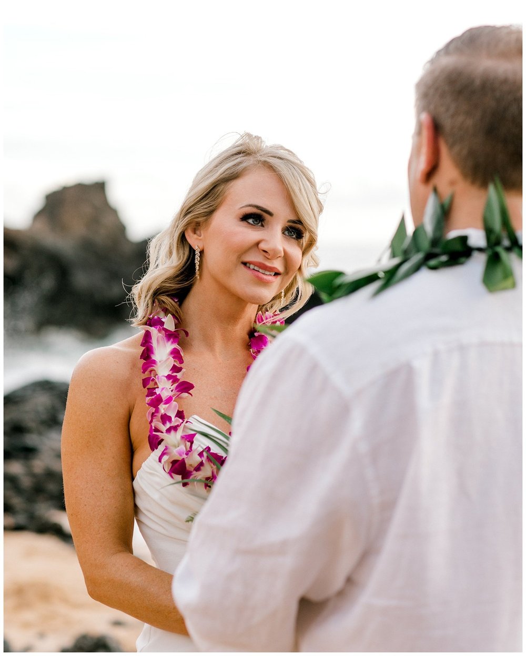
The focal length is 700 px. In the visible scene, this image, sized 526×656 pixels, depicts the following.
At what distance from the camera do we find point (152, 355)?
8.65ft

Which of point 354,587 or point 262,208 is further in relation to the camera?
point 262,208

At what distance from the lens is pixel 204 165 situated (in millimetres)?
2986

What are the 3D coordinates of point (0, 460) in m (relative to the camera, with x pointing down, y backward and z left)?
(0.61, -3.19, 1.20)

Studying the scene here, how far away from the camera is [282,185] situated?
2811 mm

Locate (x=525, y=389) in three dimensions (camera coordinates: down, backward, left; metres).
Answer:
(0.10, -1.15, -0.43)

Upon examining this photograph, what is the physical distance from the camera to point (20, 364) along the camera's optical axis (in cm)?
1905

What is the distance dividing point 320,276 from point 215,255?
4.81 feet

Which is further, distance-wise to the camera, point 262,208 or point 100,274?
point 100,274

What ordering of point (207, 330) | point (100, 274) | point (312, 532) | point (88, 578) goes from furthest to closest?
point (100, 274) > point (207, 330) > point (88, 578) > point (312, 532)

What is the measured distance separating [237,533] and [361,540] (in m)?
0.21

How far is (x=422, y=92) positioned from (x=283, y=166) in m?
1.58

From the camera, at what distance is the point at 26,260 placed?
17.5 meters

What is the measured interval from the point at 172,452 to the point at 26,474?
812cm

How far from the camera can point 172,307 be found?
2867mm

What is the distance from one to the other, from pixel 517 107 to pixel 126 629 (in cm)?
687

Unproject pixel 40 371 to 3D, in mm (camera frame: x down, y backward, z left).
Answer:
(1171, -18703, 5963)

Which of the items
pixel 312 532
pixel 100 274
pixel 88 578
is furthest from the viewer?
pixel 100 274

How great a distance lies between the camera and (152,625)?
2.39m

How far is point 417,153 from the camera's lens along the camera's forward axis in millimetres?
1264

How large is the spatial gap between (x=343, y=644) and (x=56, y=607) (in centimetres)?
690

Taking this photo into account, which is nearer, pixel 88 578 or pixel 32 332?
pixel 88 578

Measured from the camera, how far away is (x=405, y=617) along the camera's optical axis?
116 centimetres
